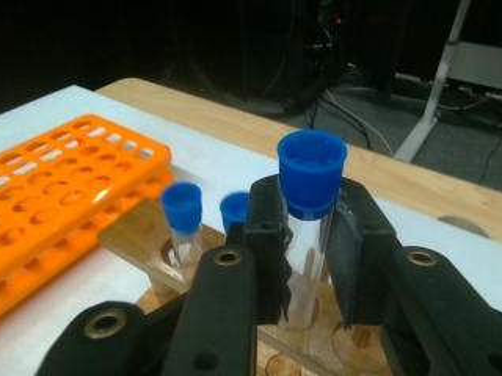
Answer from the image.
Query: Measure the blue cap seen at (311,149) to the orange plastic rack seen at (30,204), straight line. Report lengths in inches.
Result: A straight line from the blue cap seen at (311,149) to the orange plastic rack seen at (30,204) would be 10.1 in long.
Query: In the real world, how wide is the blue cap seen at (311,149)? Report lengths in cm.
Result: The real-world width of the blue cap seen at (311,149) is close to 1.2 cm.
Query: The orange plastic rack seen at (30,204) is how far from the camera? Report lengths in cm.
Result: Along the camera's viewing axis, the orange plastic rack seen at (30,204) is 24.9 cm out.
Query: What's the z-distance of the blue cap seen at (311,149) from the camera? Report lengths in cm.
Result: In camera coordinates, the blue cap seen at (311,149) has a depth of 7.1 cm.
